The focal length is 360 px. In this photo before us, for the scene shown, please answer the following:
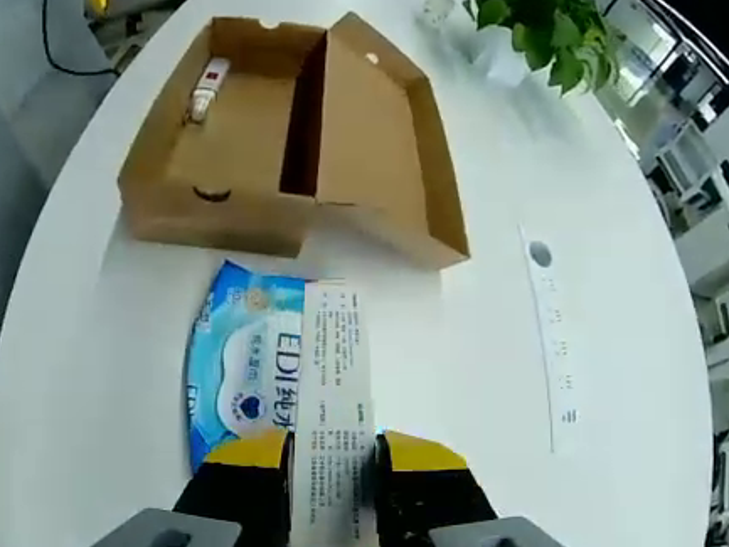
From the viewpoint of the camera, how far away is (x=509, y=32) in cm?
52.6

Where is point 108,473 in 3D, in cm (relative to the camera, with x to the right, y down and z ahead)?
(-19.6, 16.1, 19.3)

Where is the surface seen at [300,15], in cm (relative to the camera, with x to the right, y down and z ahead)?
(-11.1, -49.1, 54.1)

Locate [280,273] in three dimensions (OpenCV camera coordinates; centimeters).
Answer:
(-7.5, 0.0, 31.3)

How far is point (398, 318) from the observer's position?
1.088ft

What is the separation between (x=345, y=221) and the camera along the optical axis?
258mm

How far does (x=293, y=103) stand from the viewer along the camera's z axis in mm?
412

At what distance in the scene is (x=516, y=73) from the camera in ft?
2.007

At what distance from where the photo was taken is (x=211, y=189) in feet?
0.773

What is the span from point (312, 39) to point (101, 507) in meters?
0.548

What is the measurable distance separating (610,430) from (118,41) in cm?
240.2

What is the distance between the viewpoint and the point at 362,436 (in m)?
0.111

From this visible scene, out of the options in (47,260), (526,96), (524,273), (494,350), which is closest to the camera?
(47,260)

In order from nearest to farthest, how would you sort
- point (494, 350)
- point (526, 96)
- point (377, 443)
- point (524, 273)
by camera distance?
point (377, 443) < point (494, 350) < point (524, 273) < point (526, 96)

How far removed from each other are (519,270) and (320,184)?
0.278 metres

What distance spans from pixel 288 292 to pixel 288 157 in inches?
6.91

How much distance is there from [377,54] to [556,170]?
36.7cm

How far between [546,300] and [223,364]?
37.2cm

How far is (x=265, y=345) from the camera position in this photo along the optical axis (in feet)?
0.808

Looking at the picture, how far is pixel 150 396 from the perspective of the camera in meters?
0.233

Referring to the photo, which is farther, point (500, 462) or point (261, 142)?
point (261, 142)

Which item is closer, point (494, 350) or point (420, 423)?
point (420, 423)

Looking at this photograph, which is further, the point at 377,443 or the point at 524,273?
the point at 524,273
